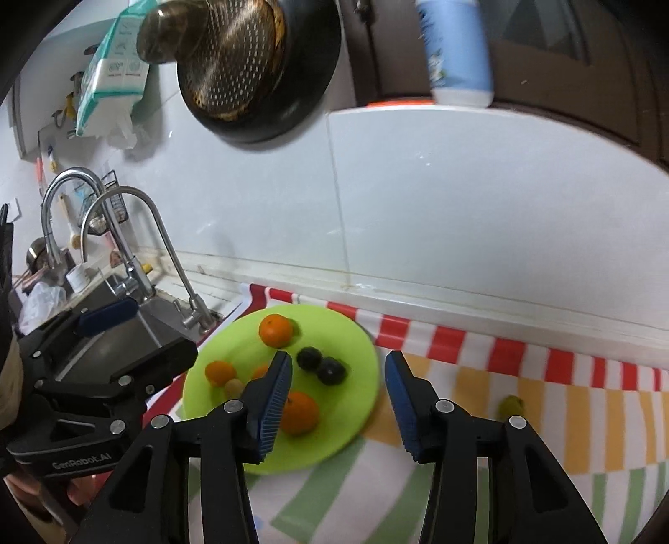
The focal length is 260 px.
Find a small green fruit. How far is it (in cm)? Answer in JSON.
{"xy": [511, 405], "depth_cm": 17.5}
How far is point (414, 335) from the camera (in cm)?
28.1
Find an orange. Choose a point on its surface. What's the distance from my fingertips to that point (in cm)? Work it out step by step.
Where the fingertips would meet: pixel (340, 358), depth ~ 12.9 cm
Orange: pixel (275, 331), depth ~ 28.7 cm
Ahead = object depth - fingertip depth = 28.7 - 12.9 = 15.8 cm
Right of the fingertips ~ -7.4 cm
Down from the fingertips ~ 1.3 cm
Total distance = sqrt(ahead**2 + right**2 + down**2) = sqrt(15.8**2 + (-7.4)**2 + 1.3**2) = 17.5 cm
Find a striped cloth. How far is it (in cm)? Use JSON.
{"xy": [544, 402], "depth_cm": 18.3}
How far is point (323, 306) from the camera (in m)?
0.329
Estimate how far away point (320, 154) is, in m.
0.235
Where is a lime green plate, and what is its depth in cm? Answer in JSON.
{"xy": [339, 444], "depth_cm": 18.3}
